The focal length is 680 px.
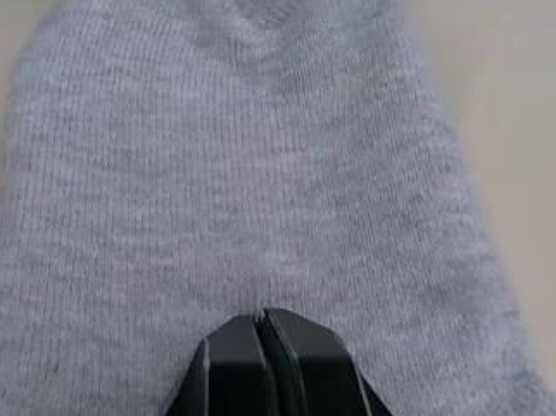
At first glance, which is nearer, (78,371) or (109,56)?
(78,371)

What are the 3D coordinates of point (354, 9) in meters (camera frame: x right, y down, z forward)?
(0.014, -0.036, 0.129)

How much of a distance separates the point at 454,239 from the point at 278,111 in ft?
0.13

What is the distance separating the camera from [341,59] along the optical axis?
124 mm

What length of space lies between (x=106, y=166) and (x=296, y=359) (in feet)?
0.17

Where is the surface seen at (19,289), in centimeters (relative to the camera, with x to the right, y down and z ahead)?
(-3.6, 1.1, 9.1)

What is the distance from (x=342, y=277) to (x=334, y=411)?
0.125ft

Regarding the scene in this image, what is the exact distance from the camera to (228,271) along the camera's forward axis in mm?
102

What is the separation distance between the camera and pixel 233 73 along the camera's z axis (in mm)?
125

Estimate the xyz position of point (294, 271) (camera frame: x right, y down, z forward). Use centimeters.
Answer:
(0.2, 1.0, 10.4)

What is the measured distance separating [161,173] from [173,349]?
3.1 cm

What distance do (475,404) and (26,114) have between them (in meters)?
0.08

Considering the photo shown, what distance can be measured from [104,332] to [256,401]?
3.1 centimetres

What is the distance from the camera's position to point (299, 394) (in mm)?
68

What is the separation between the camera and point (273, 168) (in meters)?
0.12

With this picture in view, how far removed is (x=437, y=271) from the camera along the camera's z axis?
0.330 feet

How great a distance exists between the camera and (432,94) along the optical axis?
118 millimetres

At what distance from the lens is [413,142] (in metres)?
0.11

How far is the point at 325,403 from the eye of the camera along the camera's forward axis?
6.7cm
